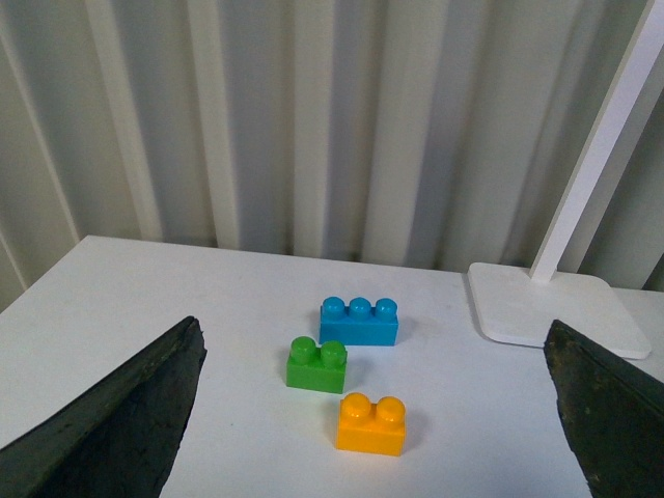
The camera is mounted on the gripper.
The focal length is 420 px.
The point at 595,115 appears at a camera distance of 575 millimetres.
The picture puts the point at 122,76 at a depth of 580 millimetres.
Relative to the camera, the point at 448,89 sits at a depth of 581 millimetres.
